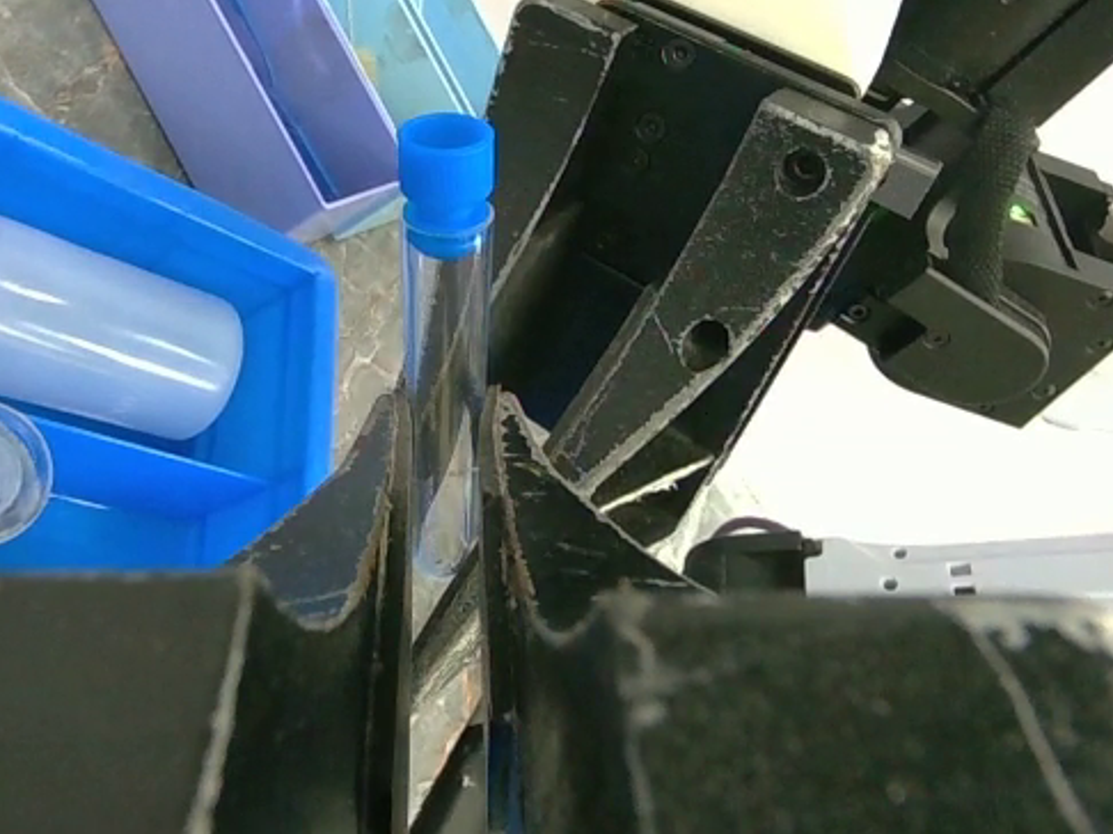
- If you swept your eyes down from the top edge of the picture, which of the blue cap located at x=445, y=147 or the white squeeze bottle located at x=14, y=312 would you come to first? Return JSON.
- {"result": "the blue cap"}
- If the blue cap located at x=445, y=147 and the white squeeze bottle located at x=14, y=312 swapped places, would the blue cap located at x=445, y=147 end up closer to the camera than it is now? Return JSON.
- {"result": "no"}
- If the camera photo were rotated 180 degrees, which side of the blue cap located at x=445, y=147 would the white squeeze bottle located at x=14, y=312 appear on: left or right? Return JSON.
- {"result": "right"}
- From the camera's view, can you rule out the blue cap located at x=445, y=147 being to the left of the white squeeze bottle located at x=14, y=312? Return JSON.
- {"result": "yes"}
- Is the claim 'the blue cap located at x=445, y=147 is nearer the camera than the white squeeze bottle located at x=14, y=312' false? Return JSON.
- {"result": "no"}
